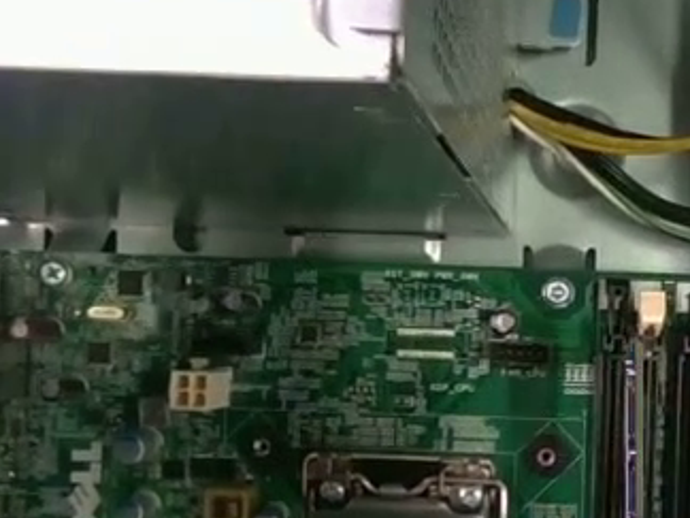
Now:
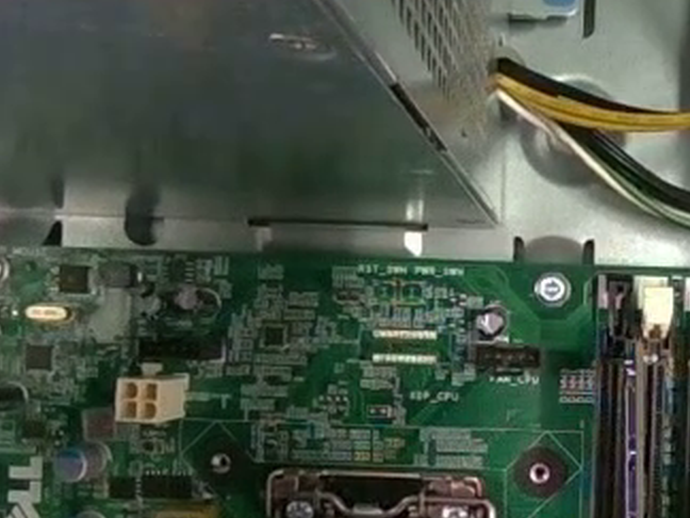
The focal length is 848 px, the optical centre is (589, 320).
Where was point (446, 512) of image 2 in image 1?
[462, 492]
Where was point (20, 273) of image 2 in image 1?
[82, 278]
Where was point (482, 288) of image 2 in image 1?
[494, 291]
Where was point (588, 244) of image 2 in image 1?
[590, 252]
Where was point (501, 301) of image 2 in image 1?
[512, 303]
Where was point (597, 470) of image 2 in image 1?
[597, 454]
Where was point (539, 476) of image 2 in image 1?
[546, 459]
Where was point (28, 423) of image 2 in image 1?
[89, 411]
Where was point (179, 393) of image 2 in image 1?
[225, 384]
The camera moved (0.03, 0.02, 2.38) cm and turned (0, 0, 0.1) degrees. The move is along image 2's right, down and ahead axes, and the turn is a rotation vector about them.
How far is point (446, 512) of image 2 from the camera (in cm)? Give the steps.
In image 1: (462, 492)
Lens distortion: small
Without the rotation = (462, 492) rotated by (0, 0, -0.1) degrees = (462, 492)
Disparity in y = 492 - 512 = -20 px
Pixels from centre = 492 - 320 = 172 px
Depth = (focal length * move down - pixels from centre * move ahead) / disparity = (848 * 0.02 - 172 * 2.38) / (-20) = (16.96 - 409.36) / (-20) = -392.4 / (-20) = 19.6 cm
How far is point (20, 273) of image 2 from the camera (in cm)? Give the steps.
In image 1: (82, 278)
Lens distortion: too large to triangulate
Depth by eye ≈ 19.8 cm
